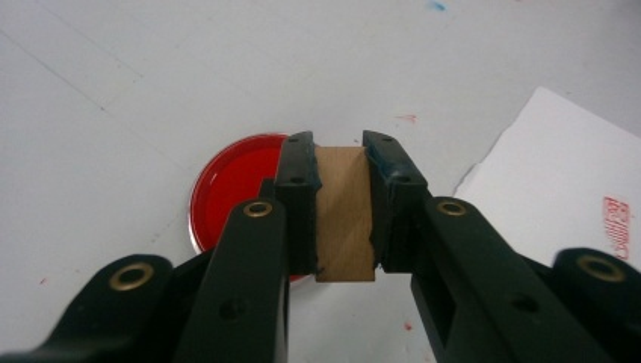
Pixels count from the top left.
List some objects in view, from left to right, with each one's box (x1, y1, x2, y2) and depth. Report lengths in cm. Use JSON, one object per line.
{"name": "red round lid", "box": [189, 135, 287, 251], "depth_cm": 16.6}
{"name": "white paper", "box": [455, 88, 641, 269], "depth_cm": 18.2}

